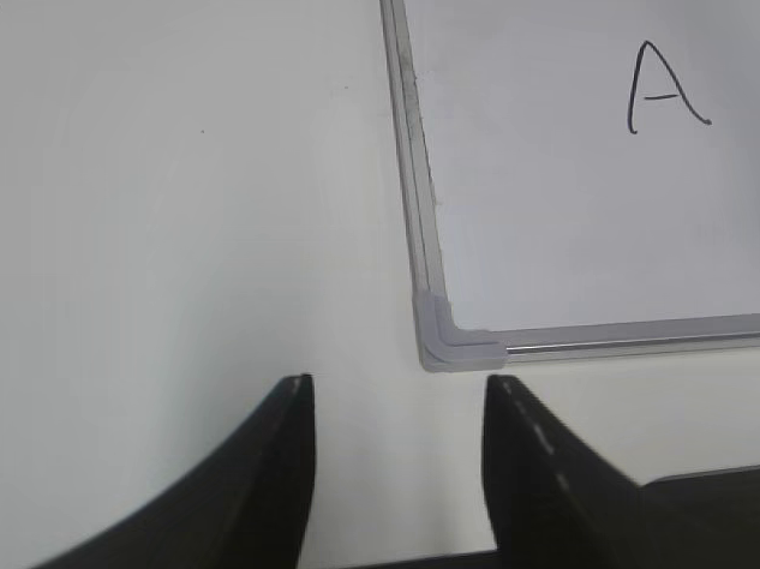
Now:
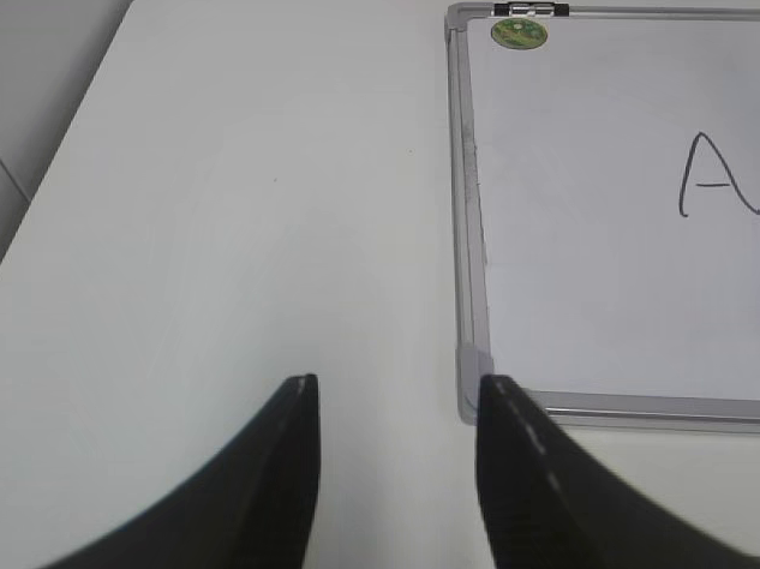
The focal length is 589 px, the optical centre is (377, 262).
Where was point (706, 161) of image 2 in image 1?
[653, 72]
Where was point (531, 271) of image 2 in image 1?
[482, 208]
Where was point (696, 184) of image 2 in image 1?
[645, 97]
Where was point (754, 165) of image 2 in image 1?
[701, 71]
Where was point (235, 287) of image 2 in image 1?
[173, 256]
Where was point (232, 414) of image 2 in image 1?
[184, 392]
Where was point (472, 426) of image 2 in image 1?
[435, 376]
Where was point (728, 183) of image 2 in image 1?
[676, 93]
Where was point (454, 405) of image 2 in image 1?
[415, 354]
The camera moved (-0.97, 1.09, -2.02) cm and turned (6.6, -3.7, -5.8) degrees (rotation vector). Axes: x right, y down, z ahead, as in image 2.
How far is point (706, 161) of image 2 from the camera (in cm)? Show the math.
Same point in image 1: (653, 72)
Lens distortion: small
With the camera's turn undone = (653, 72) rotated by (-6.6, 3.7, 5.8) degrees = (707, 170)
Disparity in y = 170 - 161 = 9 px, too small to triangulate
Depth ≈ 46.1 cm
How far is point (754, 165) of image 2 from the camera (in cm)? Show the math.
Same point in image 1: (701, 71)
Lens distortion: small
With the camera's turn undone = (701, 71) rotated by (-6.6, 3.7, 5.8) degrees = (757, 173)
Disparity in y = 173 - 165 = 8 px, too small to triangulate
Depth ≈ 45.8 cm
